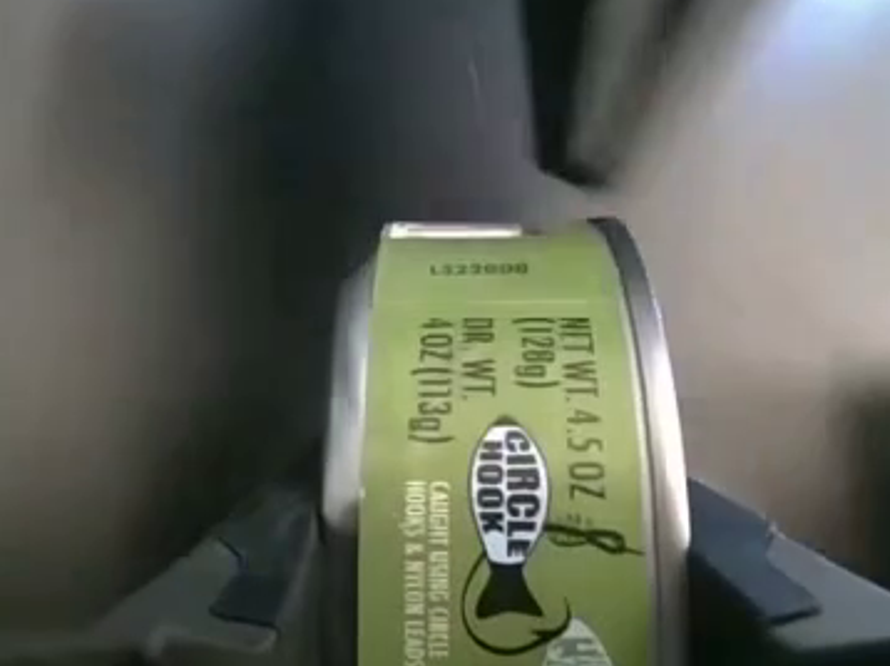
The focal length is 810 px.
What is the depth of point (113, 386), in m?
0.152
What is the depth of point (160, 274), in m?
0.163
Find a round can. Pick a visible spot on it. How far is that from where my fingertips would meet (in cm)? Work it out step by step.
Where the fingertips would meet: at (482, 469), depth ≈ 10.9 cm
Round can: at (505, 530), depth ≈ 7.5 cm
Forward = object depth - fingertip depth = 7.5 - 10.9 = -3.4 cm
Right of the fingertips ≈ -0.1 cm
Down from the fingertips ≈ 0.0 cm
Distance = sqrt(forward^2 + right^2 + down^2) = sqrt((-3.4)^2 + (-0.1)^2 + 0.0^2) = 3.4 cm
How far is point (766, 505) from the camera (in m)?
0.222
